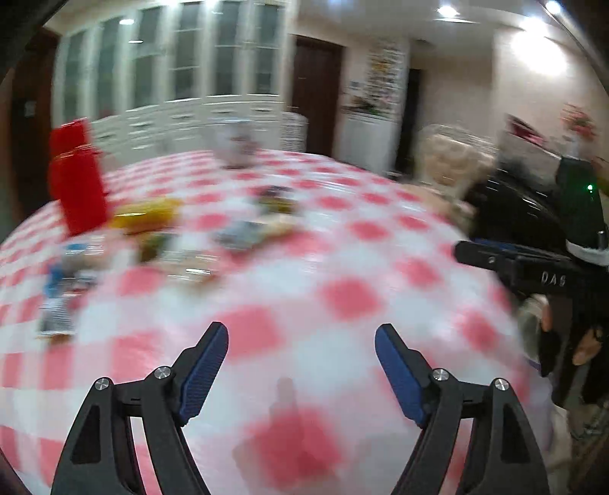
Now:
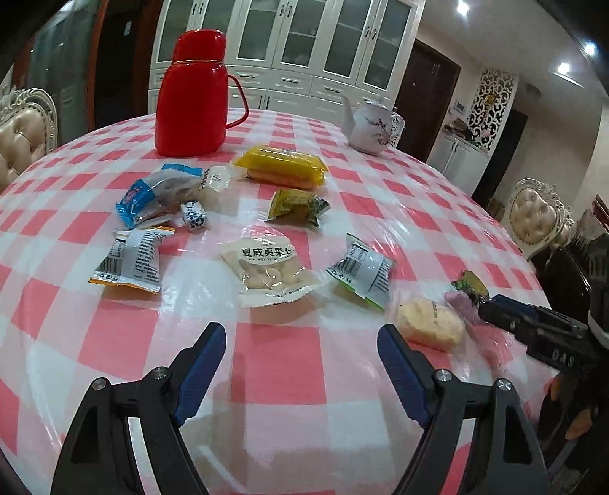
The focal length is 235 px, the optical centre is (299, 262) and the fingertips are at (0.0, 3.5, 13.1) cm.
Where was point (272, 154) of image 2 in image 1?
[134, 210]
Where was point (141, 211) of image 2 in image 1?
[56, 285]
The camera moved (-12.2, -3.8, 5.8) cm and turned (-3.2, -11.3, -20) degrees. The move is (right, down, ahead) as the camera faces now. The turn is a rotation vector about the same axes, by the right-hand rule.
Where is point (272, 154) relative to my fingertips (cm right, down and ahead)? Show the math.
Same point in image 1: (134, 210)
Lens distortion: too large to triangulate
Depth ≈ 29.2 cm
Right of the camera ≈ -3.7 cm
Down from the camera ≈ -14.6 cm
From the fingertips = (right, down, depth) − fingertips = (-3.7, -14.6, 29.2) − (0.0, 3.5, 13.1) = (-3.7, -18.1, 16.1) cm
Is that point where the fingertips would close? no
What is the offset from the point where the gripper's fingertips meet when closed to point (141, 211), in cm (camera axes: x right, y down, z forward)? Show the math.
Same point in image 1: (56, 285)
Lens distortion: too large to triangulate
Depth ≈ 18.2 cm
Right of the camera ≈ -15.1 cm
Down from the camera ≈ -4.8 cm
From the fingertips = (right, down, depth) − fingertips = (-15.1, -4.8, 18.2) − (0.0, 3.5, 13.1) = (-15.1, -8.3, 5.1) cm
Is that point where the fingertips would close? no
